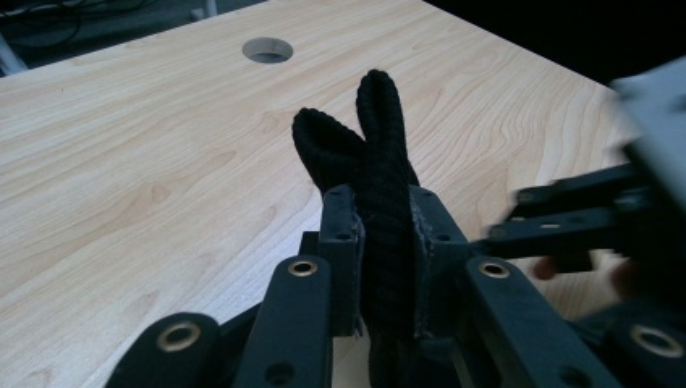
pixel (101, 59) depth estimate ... 30.4 cm
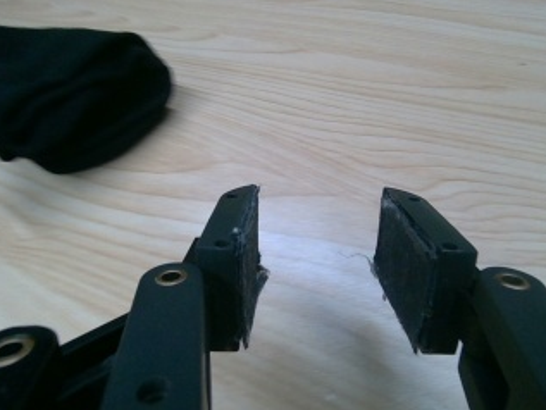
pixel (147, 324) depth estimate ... 5.7 cm
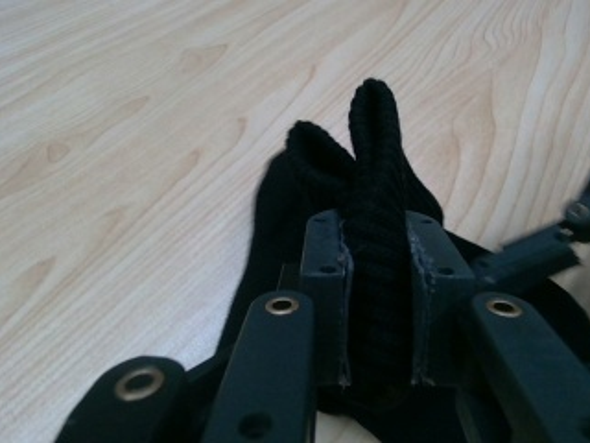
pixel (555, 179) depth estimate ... 19.3 cm
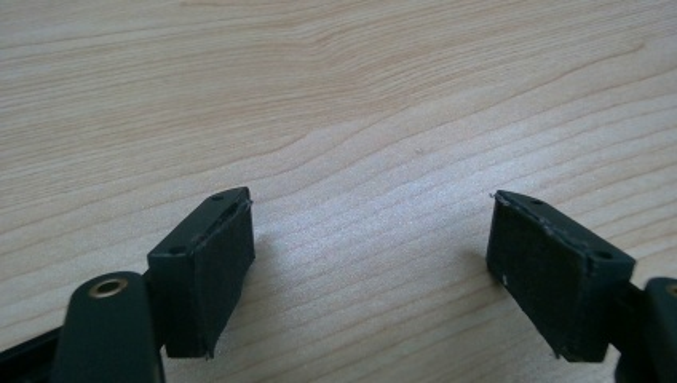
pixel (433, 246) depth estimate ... 10.7 cm
